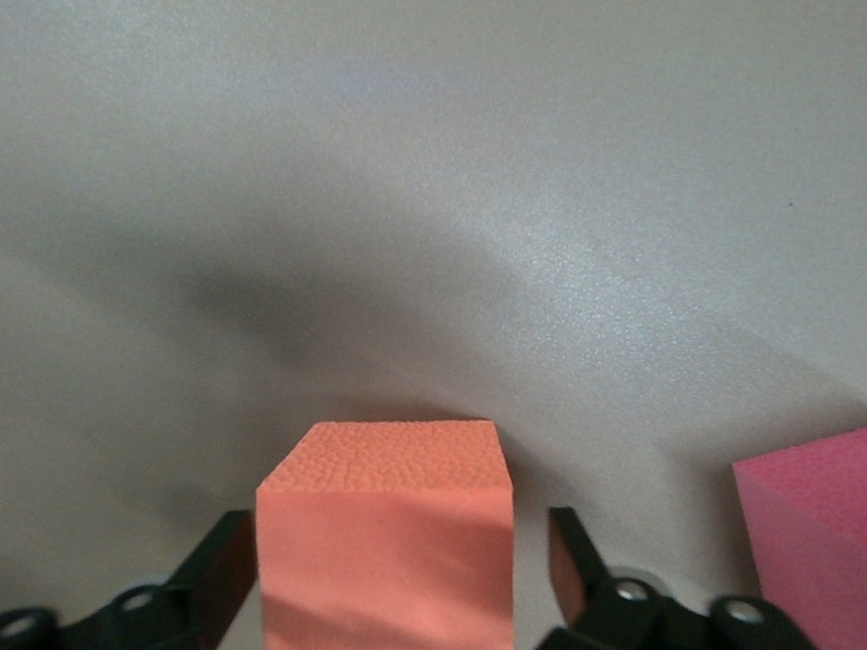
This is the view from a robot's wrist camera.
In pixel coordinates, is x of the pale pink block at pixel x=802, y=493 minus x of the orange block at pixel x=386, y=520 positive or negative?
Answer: Positive.
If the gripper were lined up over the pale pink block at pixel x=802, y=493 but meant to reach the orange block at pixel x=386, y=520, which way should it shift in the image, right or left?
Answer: Left.
